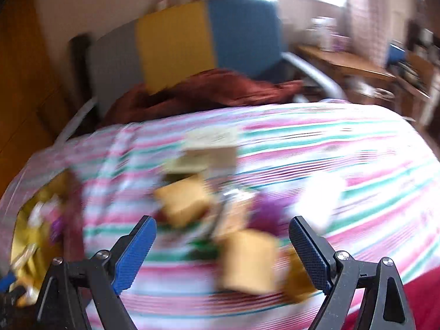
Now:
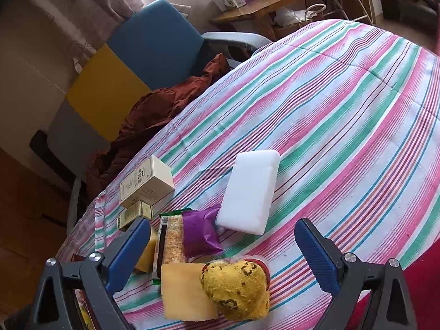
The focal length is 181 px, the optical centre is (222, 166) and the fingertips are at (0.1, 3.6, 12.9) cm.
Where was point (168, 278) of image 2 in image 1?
[246, 247]
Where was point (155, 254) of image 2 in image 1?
[209, 216]
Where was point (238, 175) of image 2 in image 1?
[315, 186]
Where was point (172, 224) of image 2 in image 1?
[242, 197]
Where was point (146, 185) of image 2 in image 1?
[222, 149]
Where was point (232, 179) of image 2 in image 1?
[309, 187]
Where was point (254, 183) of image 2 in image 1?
[328, 197]
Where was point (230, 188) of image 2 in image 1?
[307, 193]
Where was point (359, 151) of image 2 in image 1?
[386, 212]
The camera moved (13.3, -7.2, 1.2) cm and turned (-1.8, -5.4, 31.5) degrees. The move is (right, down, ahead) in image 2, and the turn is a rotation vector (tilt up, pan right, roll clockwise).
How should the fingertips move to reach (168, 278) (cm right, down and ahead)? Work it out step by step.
Same point in image 1: (246, 247)
Lens distortion: too large to triangulate
Estimated depth ≈ 14.9 cm
Right of the camera ≈ -5.4 cm
Down from the camera ≈ 11.2 cm
From the fingertips = (right, down, depth) - fingertips = (-5.4, 11.2, 14.9) - (0.1, 3.6, 12.9) = (-5.5, 7.6, 2.0) cm
Would the fingertips close on that exact spot? no
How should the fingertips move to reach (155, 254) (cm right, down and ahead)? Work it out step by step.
Same point in image 1: (209, 216)
Lens distortion: too large to triangulate
Estimated depth ≈ 21.9 cm
Right of the camera ≈ -9.3 cm
Down from the camera ≈ 12.3 cm
From the fingertips = (right, down, depth) - fingertips = (-9.3, 12.3, 21.9) - (0.1, 3.6, 12.9) = (-9.4, 8.7, 9.0) cm
Would the fingertips close on that exact spot? no
